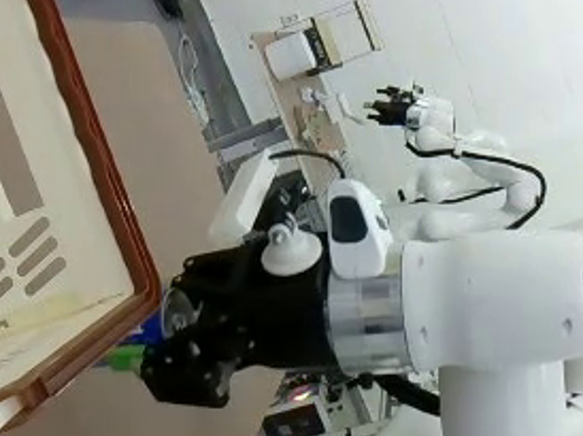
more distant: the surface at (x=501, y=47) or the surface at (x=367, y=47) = surface at (x=501, y=47)
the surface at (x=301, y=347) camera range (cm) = 52
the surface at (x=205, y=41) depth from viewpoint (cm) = 439
